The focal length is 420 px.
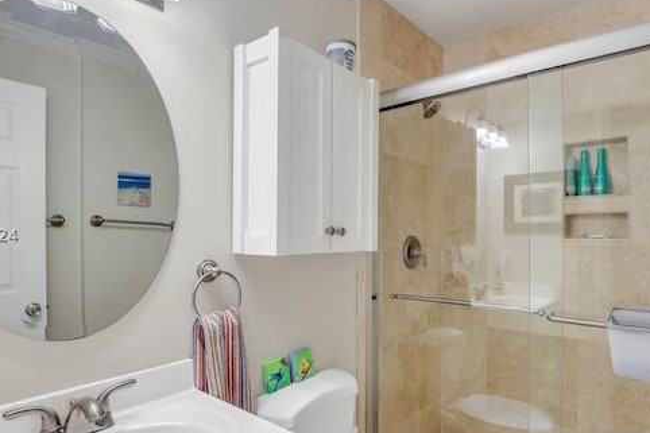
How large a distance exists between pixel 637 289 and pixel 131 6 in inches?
85.6

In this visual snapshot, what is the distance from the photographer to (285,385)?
145 centimetres

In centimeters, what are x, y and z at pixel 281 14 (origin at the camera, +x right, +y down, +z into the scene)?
(-16, -73, 157)

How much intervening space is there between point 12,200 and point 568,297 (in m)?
2.07

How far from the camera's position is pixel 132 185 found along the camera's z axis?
1133 mm

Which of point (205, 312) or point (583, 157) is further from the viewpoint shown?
point (583, 157)

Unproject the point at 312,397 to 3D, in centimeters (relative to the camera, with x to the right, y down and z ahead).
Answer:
(-4, 58, 133)

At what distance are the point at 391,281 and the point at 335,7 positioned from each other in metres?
1.23

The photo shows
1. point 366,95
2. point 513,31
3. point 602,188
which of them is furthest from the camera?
point 513,31

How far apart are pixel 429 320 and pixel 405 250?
0.38 m

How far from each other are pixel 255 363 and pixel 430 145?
4.10ft

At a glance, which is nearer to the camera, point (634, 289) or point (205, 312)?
point (205, 312)

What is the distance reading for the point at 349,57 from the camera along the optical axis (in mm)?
1564

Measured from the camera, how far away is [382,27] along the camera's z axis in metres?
2.06

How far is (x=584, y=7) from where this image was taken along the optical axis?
215 cm

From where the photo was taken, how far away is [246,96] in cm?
133

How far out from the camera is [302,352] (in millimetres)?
1539

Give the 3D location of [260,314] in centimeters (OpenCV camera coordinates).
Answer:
(-22, 34, 143)

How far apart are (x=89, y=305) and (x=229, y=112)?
0.69 meters

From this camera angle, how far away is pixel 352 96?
5.02 ft

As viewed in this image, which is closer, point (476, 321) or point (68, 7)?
point (68, 7)

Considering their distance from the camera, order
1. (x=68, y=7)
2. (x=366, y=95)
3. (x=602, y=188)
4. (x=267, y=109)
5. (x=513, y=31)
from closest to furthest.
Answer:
(x=68, y=7) → (x=267, y=109) → (x=366, y=95) → (x=602, y=188) → (x=513, y=31)

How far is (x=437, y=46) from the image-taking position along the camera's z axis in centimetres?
254
